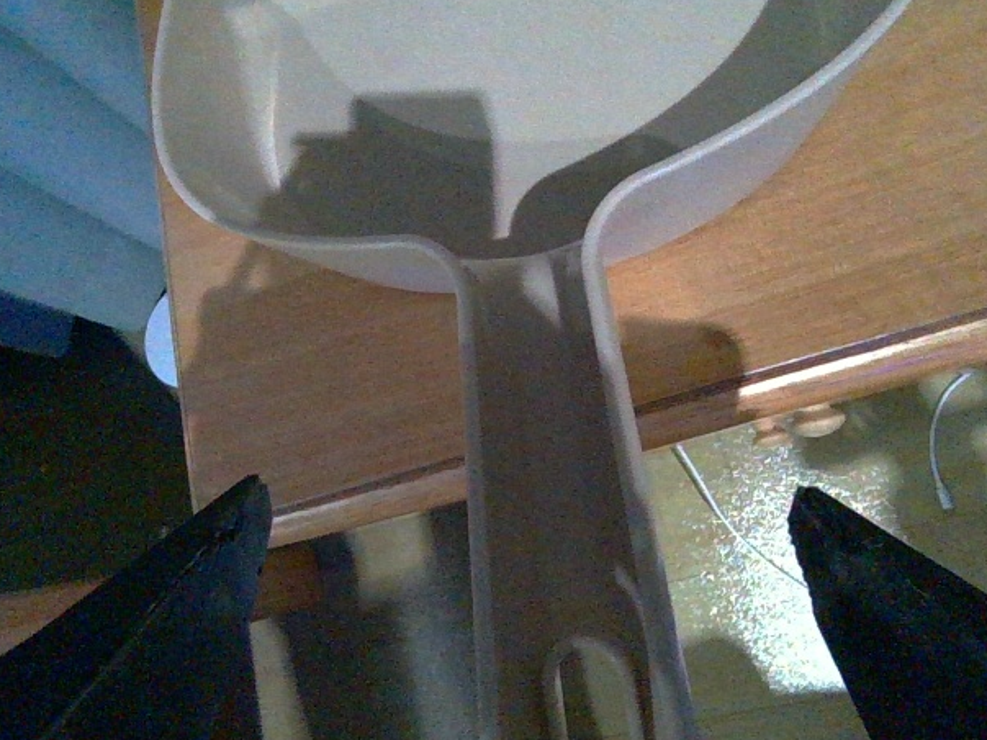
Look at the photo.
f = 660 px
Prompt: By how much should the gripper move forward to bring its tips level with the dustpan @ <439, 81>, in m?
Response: 0.169 meters

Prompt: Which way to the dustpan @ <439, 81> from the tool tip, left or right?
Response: left

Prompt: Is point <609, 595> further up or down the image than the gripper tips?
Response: down

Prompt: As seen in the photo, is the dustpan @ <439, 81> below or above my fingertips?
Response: above

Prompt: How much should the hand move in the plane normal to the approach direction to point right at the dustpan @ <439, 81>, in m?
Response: 0.019 meters left, 0.042 meters up

